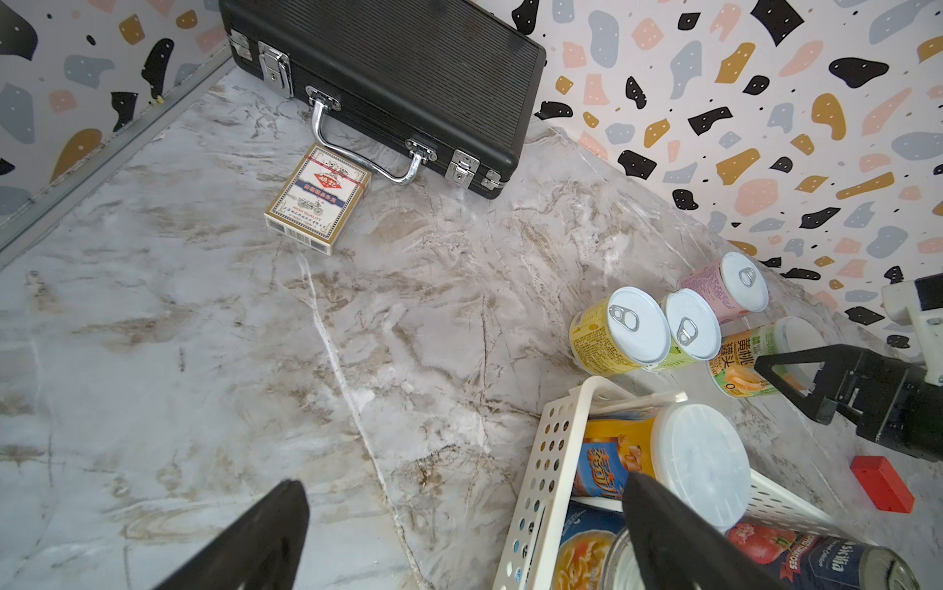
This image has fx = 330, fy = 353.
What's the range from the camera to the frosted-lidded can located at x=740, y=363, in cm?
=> 38.7 cm
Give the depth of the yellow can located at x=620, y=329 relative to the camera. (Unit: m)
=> 0.313 m
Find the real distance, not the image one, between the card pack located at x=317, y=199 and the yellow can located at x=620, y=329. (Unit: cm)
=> 30.2 cm
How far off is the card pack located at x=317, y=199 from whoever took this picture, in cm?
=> 29.8 cm
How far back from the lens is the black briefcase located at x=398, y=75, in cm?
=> 32.3 cm
